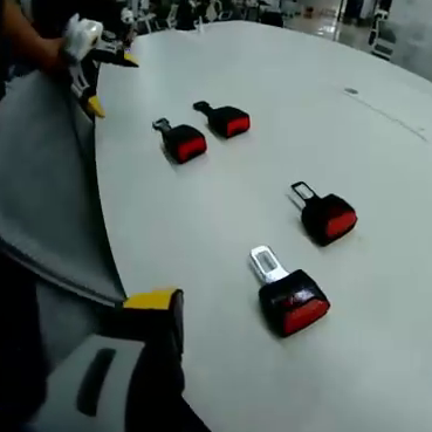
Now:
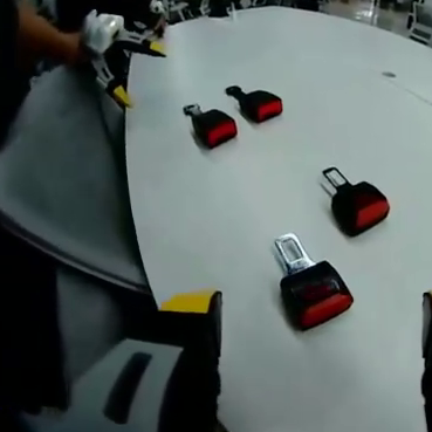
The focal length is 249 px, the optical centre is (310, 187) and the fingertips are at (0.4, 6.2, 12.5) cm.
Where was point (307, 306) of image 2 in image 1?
[287, 314]
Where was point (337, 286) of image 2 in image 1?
[314, 293]
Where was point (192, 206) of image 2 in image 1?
[164, 221]
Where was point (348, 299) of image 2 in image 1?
[325, 304]
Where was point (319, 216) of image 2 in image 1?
[289, 228]
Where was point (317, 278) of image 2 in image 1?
[294, 286]
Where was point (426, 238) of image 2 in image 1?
[394, 245]
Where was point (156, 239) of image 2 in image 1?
[130, 253]
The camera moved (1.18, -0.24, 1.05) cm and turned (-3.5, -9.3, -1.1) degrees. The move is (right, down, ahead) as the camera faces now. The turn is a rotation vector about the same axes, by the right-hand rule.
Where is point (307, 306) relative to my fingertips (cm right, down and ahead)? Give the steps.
In image 1: (287, 314)
Lens distortion: too large to triangulate
Depth by eye ≈ 17.9 cm
Right of the camera ≈ -0.2 cm
Down from the camera ≈ 9.3 cm
Offset = (right, down, depth) - fingertips = (-0.2, 9.3, 17.9) - (0.4, 6.2, 12.5) = (-0.6, 3.1, 5.4) cm
Is that point where the fingertips would close? no
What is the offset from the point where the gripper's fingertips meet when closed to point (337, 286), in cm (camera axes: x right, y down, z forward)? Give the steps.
In image 1: (314, 293)
Lens distortion: too large to triangulate
Depth by eye ≈ 19.2 cm
Right of the camera ≈ 2.2 cm
Down from the camera ≈ 8.1 cm
Offset = (right, down, depth) - fingertips = (2.2, 8.1, 19.2) - (0.4, 6.2, 12.5) = (1.8, 1.9, 6.7) cm
Is that point where the fingertips would close? no
